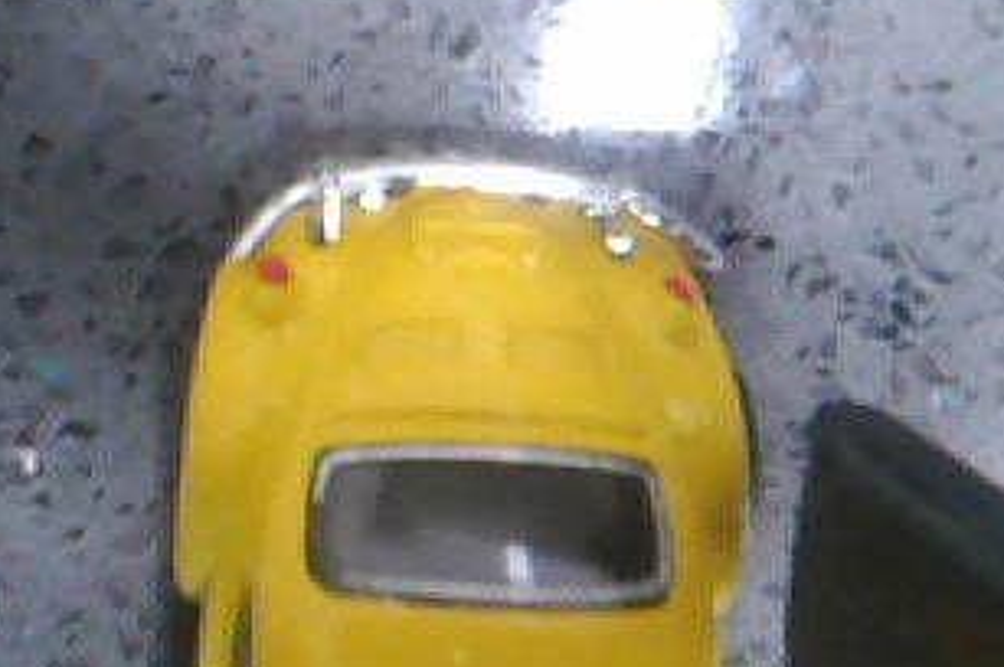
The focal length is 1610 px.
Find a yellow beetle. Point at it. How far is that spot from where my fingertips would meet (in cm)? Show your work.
Where the fingertips would meet: pixel (294, 608), depth ~ 11.6 cm
Yellow beetle: pixel (462, 524), depth ~ 11.0 cm
Ahead = object depth - fingertip depth = 11.0 - 11.6 = -0.6 cm
Right of the fingertips ~ 1.2 cm
Down from the fingertips ~ -0.7 cm
Straight-line distance = sqrt(ahead**2 + right**2 + down**2) = sqrt((-0.6)**2 + 1.2**2 + (-0.7)**2) = 1.5 cm
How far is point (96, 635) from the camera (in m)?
0.14
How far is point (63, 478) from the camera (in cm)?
14.1
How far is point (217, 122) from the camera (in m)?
0.14
